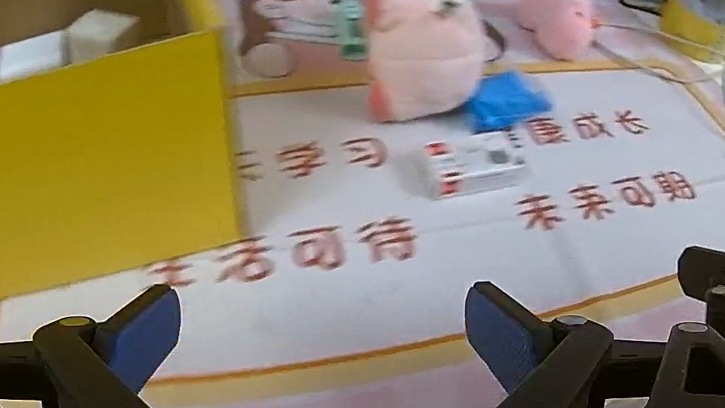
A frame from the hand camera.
Name the smaller of the two real objects: the small pink plush at pixel (557, 13) or the blue packet. blue packet
What displacement of the small white box at pixel (471, 169), in camera-frame left/right, up/down and forward/back, would make it coincide with the blue packet at pixel (508, 98)? I need it in millimeters. Count right and down and forward as positive. (33, -42, 34)
For a robot that picked up the yellow cardboard box at pixel (10, 165), which way would it carry it to reach the large pink plush at pixel (423, 61), left or right in the frame? right
In this wrist-camera shot, is the yellow cardboard box at pixel (10, 165) to the right or the left of the small pink plush at pixel (557, 13)? left
To reach the small white box at pixel (471, 169), which vertical direction in the picture must the small pink plush at pixel (557, 13) travel? down
To be placed on the yellow cardboard box at pixel (10, 165), does the small pink plush at pixel (557, 13) have to go down or up in the frame? down
